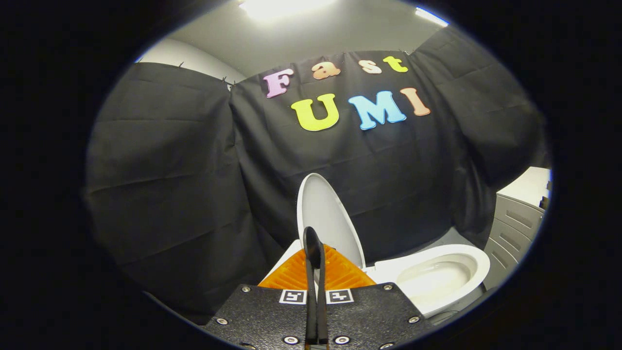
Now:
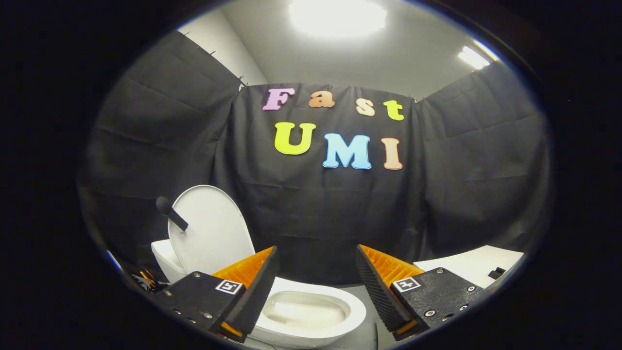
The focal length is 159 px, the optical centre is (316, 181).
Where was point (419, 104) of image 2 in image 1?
[413, 55]
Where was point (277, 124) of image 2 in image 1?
[293, 105]
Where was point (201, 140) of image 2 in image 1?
[218, 149]
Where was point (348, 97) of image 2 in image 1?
[348, 62]
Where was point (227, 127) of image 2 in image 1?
[237, 128]
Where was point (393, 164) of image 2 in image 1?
[421, 110]
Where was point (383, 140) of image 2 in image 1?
[402, 91]
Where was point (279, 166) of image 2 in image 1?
[316, 145]
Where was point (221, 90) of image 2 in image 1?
[211, 95]
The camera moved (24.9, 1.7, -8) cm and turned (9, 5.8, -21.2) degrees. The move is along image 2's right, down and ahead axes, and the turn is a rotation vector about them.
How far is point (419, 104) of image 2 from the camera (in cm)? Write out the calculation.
Match in image 1: (413, 55)
Lens distortion: too large to triangulate
Estimated depth ≈ 123.1 cm
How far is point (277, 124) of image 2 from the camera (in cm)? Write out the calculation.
Match in image 1: (293, 105)
Lens distortion: too large to triangulate
Estimated depth ≈ 120.6 cm
